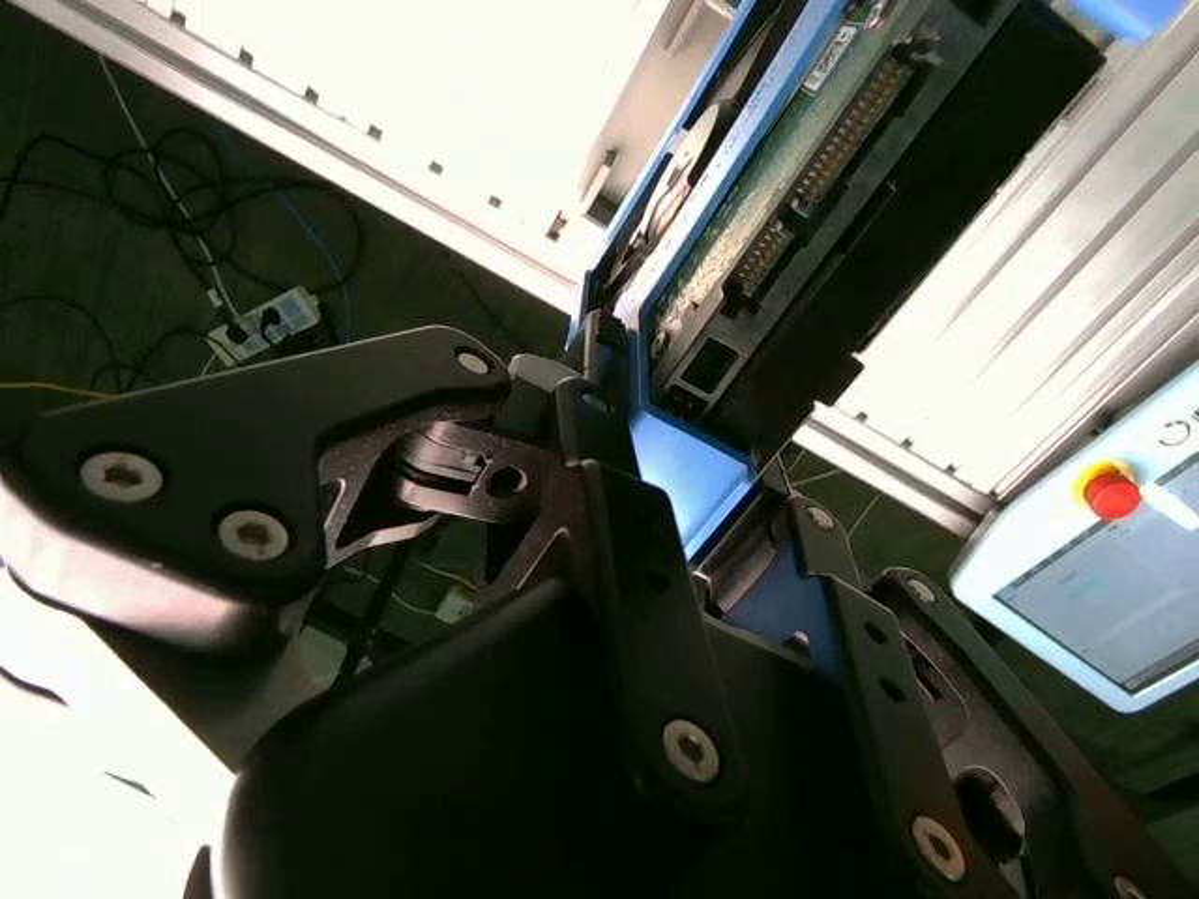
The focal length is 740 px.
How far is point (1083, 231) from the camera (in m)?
0.427
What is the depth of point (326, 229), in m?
1.280
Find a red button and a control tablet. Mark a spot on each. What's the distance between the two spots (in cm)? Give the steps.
Red button: pixel (1110, 491), depth: about 45.4 cm
Control tablet: pixel (1106, 562), depth: about 50.4 cm
Offset in the image plane: about 6.2 cm
Depth offset = 50.4 - 45.4 = 5.0 cm
Straight-line distance = sqrt(offset in the image plane^2 + depth offset^2) = sqrt(6.2^2 + 5.0^2) = 8.0 cm
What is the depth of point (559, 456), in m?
0.106
